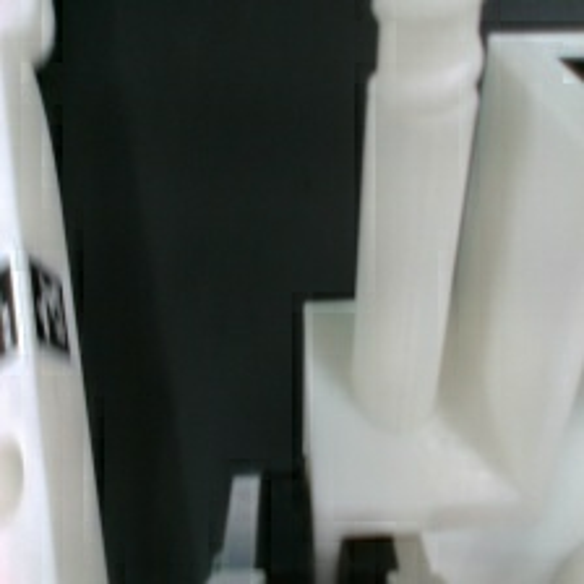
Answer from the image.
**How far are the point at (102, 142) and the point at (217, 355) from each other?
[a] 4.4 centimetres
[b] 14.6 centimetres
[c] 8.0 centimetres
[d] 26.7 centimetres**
[c] 8.0 centimetres

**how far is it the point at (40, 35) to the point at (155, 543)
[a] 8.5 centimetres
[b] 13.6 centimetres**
[b] 13.6 centimetres

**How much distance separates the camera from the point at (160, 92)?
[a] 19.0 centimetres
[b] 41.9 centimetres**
[a] 19.0 centimetres

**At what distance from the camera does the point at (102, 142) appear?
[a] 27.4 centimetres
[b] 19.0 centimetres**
[b] 19.0 centimetres

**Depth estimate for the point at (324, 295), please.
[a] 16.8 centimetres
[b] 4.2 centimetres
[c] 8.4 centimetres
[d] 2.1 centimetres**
[a] 16.8 centimetres

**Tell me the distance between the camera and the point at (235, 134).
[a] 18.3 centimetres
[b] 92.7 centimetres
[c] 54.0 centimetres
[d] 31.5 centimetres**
[a] 18.3 centimetres

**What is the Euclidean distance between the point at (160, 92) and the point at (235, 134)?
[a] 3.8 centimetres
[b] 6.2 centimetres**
[a] 3.8 centimetres

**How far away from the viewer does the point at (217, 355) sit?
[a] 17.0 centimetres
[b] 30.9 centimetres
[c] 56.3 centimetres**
[a] 17.0 centimetres

